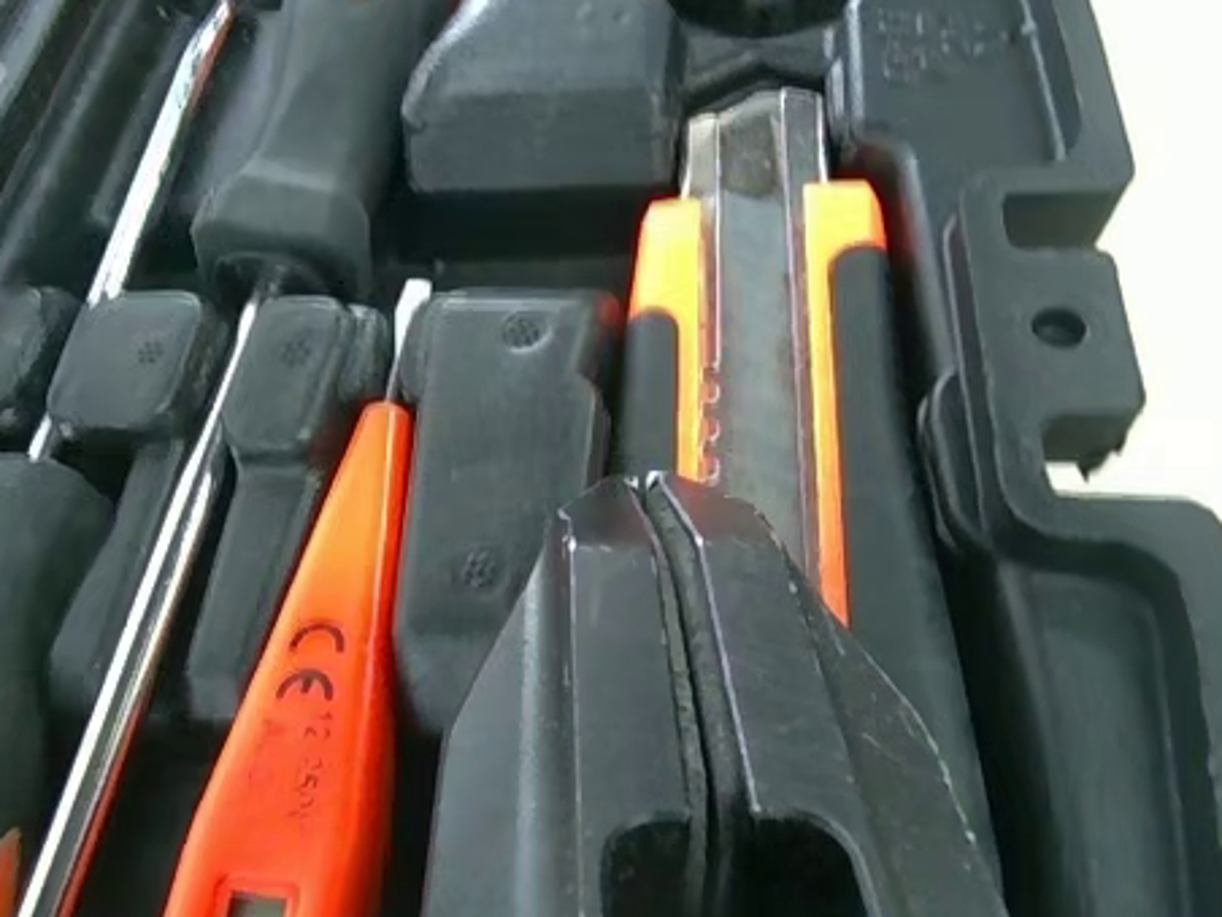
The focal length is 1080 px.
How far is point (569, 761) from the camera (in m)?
0.061
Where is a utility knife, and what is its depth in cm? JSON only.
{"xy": [777, 347], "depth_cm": 11.6}
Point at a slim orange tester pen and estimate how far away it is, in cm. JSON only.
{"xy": [277, 810], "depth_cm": 9.6}
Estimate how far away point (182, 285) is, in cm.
14.2
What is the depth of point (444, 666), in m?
0.103
